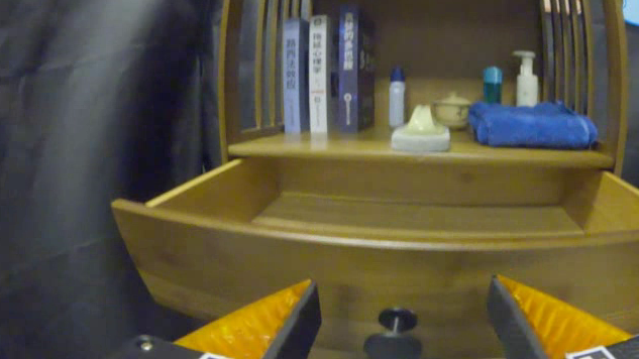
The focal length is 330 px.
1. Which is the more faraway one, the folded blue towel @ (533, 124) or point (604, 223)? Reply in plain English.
I'd go with the folded blue towel @ (533, 124).
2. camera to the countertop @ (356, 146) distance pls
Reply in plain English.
Close to 0.454 m.
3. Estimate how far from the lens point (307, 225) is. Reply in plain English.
Somewhere near 0.486 m.
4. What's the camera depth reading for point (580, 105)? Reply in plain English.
The camera is 0.412 m from point (580, 105).
